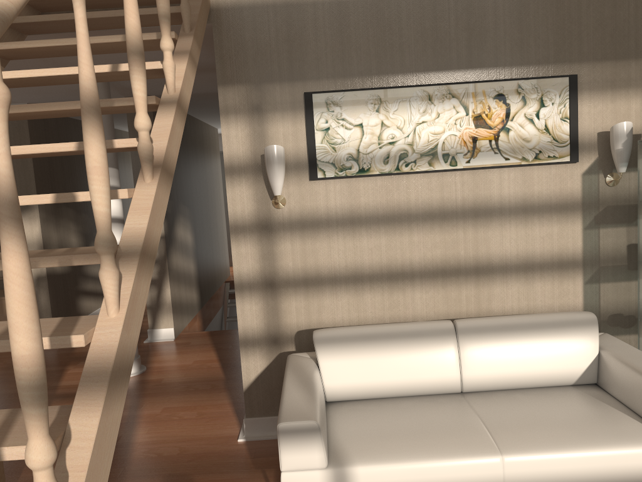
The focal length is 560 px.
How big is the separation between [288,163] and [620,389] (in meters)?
2.03

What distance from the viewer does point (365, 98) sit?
3.11 m

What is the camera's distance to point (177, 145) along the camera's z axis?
6.87 ft

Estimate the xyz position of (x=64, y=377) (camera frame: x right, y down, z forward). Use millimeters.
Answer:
(-2144, 1142, 4654)

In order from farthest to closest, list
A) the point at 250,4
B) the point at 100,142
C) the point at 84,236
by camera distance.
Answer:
the point at 84,236 → the point at 250,4 → the point at 100,142

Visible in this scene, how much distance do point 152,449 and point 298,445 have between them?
1.48 meters

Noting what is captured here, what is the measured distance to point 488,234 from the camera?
322 cm

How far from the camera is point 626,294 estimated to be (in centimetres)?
327

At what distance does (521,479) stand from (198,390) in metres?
2.60

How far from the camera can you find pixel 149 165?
1.79 meters

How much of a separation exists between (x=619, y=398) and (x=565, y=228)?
1016mm

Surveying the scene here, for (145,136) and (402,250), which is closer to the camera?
(145,136)

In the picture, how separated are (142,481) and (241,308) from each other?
3.42 ft

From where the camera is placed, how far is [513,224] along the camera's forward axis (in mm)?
3215

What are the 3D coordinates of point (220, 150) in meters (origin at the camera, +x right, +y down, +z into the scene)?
(-1.81, -1.62, 9.99)

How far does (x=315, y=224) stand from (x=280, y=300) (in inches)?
19.3

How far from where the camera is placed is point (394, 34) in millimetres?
3087

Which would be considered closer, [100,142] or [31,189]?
[100,142]

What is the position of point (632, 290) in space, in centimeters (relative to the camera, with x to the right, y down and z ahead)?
(183, 29, 327)

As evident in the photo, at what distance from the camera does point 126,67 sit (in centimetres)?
228

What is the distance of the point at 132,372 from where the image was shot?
4603mm

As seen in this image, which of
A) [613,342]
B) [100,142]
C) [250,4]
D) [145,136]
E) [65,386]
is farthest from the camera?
[65,386]

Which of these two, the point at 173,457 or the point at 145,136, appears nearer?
the point at 145,136
